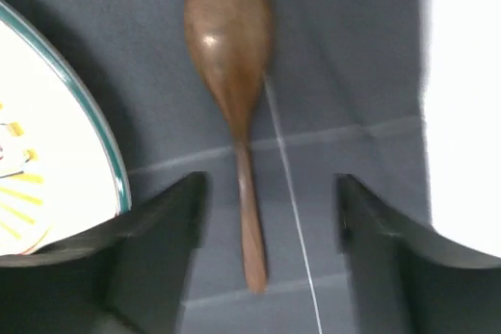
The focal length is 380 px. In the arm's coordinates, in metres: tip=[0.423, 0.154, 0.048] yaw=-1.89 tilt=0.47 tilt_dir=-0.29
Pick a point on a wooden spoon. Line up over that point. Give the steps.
Wooden spoon: pixel (228, 13)
Going straight down, the gripper lands at: (273, 154)
Error right in the picture ≈ -0.015 m
Error up in the picture ≈ 0.062 m
Picture right, in the arm's axes = (cos(yaw), sin(yaw)) = (cos(-1.89), sin(-1.89)) = (-0.314, -0.949)
Picture up, in the arm's axes = (-sin(yaw), cos(yaw)) = (0.949, -0.314)
Move = error right · picture right + error up · picture up = -0.015 · (-0.314, -0.949) + 0.062 · (0.949, -0.314) = (0.064, -0.005) m
Goal = tip + move = (0.423, 0.154) + (0.064, -0.005) = (0.487, 0.149) m
Distance to move = √(0.064² + (-0.005)²) = 0.064 m
Lined up to begin with (within 0.02 m)? 0.064 ≥ 0.02, so no
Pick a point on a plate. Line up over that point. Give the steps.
Plate: pixel (48, 179)
Going straight down, the gripper lands at: (273, 154)
Error right in the picture ≈ -0.104 m
Error up in the picture ≈ -0.011 m
Picture right, in the arm's axes = (cos(yaw), sin(yaw)) = (cos(-1.89), sin(-1.89)) = (-0.314, -0.949)
Picture up, in the arm's axes = (-sin(yaw), cos(yaw)) = (0.949, -0.314)
Move = error right · picture right + error up · picture up = -0.104 · (-0.314, -0.949) + (-0.011) · (0.949, -0.314) = (0.022, 0.102) m
Goal = tip + move = (0.423, 0.154) + (0.022, 0.102) = (0.445, 0.256) m
Distance to move = √(0.022² + 0.102²) = 0.104 m
Lined up to begin with (within 0.02 m)? 0.104 ≥ 0.02, so no
